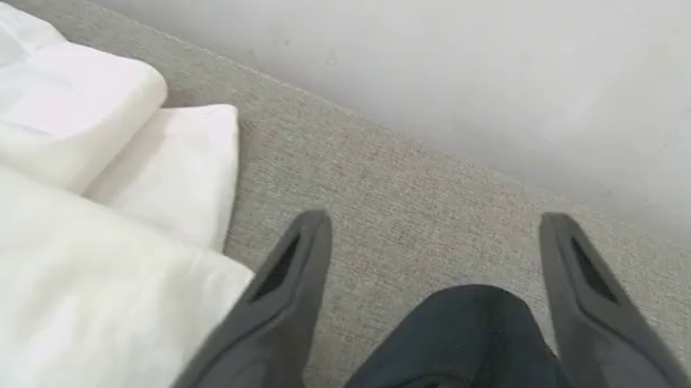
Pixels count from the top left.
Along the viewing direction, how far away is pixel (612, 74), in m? roughly 0.307m
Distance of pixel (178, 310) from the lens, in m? roughly 0.213m
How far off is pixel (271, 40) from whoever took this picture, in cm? roughly 40.0cm
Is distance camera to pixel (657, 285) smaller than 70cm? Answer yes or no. yes
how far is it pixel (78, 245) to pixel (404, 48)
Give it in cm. roughly 22.5cm
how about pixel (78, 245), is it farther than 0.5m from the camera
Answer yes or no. no
